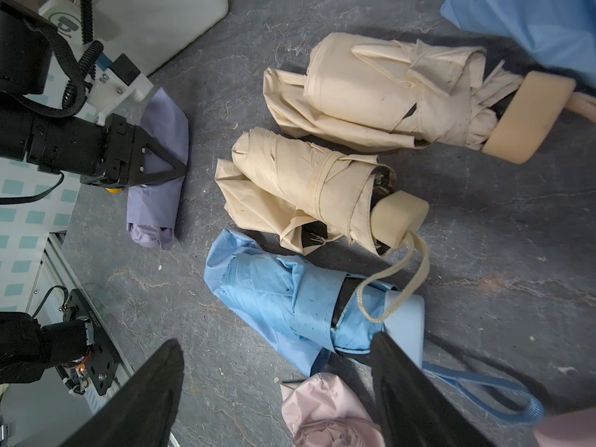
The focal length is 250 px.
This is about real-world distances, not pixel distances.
Length of the straight line joining pixel column 495, row 264 and pixel column 114, row 16? A rough figure will do. 19 inches
Which is the more faraway one, pixel column 452, row 235 or pixel column 114, row 16? pixel column 114, row 16
Let me check the distance from pixel column 452, row 235 to pixel column 271, row 279. A rough figure will do. 6 inches
Which object has the greater depth, pixel column 121, row 249 or pixel column 495, row 264? pixel column 121, row 249
Which sits further from the lens, pixel column 168, row 312 or pixel column 113, row 404? pixel column 168, row 312
Please compute the straight-line distance between pixel column 113, row 404 and pixel column 168, row 312. A rough figure will do. 13 inches
